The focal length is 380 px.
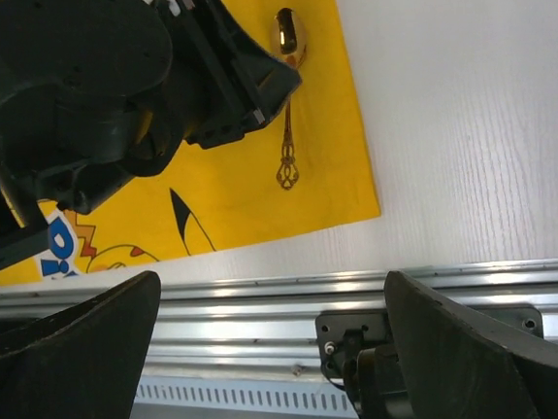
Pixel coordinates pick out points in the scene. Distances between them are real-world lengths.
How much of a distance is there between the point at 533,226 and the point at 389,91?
0.168 meters

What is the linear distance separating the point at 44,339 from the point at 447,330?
93 millimetres

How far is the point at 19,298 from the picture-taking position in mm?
537

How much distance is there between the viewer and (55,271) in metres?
0.502

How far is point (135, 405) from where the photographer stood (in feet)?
1.612

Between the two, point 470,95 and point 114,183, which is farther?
point 470,95

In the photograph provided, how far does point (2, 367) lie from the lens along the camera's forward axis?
63mm

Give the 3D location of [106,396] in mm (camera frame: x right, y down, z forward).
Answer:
(-47, 51, 101)

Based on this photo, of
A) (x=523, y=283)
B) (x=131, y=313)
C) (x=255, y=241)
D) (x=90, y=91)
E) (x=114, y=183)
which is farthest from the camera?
(x=255, y=241)

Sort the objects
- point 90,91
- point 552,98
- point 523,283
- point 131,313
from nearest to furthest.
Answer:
point 131,313
point 90,91
point 552,98
point 523,283

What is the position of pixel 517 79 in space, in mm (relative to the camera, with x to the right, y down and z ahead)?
(192, -104, 305)

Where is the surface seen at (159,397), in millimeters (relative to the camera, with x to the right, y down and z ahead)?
(-152, 238, 474)

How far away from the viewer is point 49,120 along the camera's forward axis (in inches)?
5.94

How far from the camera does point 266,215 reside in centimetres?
39.1

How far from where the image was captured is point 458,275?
13.52 inches

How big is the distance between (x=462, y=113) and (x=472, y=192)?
68 millimetres

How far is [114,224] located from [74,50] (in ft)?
1.140

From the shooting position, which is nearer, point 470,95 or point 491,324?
point 491,324

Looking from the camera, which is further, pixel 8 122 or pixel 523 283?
pixel 523 283

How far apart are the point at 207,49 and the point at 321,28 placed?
0.155 m

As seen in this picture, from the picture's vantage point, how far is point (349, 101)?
34.8 cm

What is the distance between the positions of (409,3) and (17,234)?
13.00 inches

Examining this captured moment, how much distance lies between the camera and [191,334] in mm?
447
